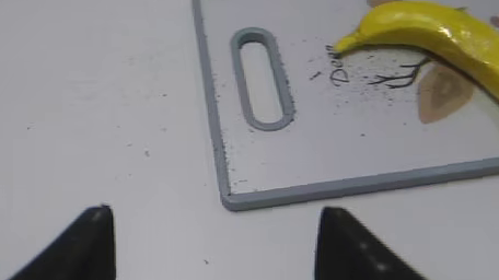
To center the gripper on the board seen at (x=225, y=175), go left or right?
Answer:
That's right.
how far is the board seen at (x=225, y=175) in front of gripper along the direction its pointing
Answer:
Looks like 9.7 inches.
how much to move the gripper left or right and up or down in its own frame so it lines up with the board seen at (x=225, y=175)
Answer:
Move 0.4 inches right and 4.4 inches down.
